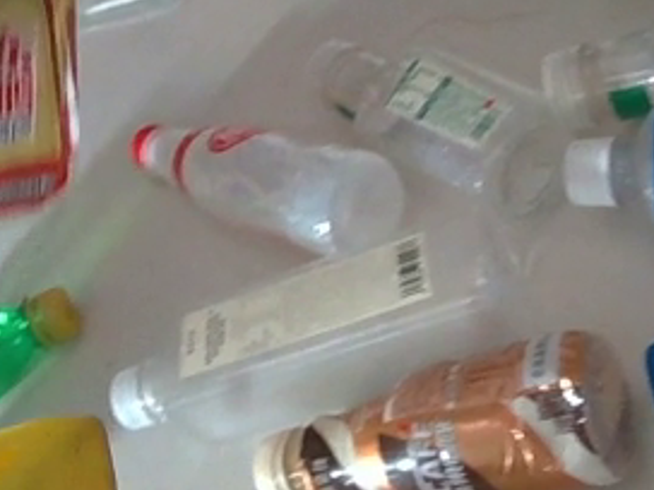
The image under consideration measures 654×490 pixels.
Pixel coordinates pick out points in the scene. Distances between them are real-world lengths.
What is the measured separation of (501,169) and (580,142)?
0.04 meters

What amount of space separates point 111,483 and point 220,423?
0.36 meters

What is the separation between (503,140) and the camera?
0.41 meters

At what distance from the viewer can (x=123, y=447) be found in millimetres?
516

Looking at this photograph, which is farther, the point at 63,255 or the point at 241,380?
the point at 63,255

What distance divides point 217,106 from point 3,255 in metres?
0.17

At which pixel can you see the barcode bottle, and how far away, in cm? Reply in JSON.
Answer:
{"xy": [299, 323], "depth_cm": 42.4}

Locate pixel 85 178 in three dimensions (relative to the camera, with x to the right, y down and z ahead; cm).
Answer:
(-16.1, -4.6, 64.6)

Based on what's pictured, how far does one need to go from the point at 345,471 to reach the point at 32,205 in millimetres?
205

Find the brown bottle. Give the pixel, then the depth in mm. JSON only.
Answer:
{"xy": [443, 445], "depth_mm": 366}

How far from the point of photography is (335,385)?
431mm

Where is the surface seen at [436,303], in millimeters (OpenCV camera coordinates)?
(46, 24, 398)

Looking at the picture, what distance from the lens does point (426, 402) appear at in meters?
0.38

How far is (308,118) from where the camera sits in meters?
0.57

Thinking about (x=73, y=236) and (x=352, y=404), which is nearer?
(x=352, y=404)

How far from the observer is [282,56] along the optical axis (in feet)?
2.00

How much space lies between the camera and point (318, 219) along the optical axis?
0.45 metres

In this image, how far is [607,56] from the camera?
42.9 cm

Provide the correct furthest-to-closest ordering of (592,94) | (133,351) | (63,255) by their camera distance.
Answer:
(63,255), (133,351), (592,94)
